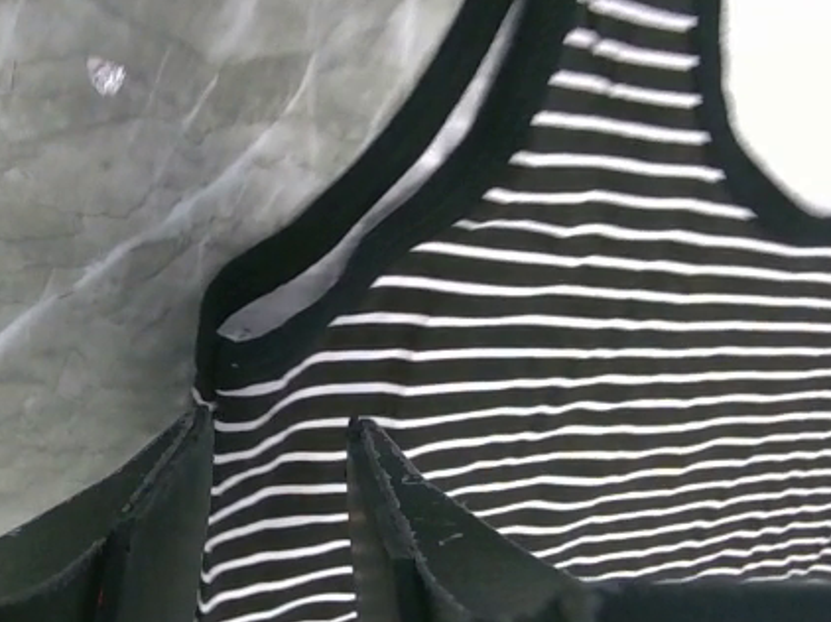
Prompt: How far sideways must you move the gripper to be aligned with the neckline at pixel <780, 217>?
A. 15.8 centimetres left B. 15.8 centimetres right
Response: B

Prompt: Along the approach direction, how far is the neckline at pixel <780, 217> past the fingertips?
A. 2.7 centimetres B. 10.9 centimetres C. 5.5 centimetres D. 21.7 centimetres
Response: B

